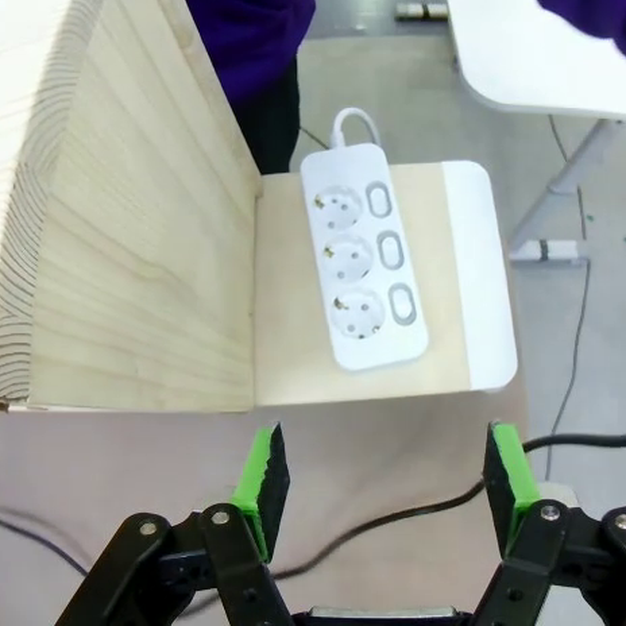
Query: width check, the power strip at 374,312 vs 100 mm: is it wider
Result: no
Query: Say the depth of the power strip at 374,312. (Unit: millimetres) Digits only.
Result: 345
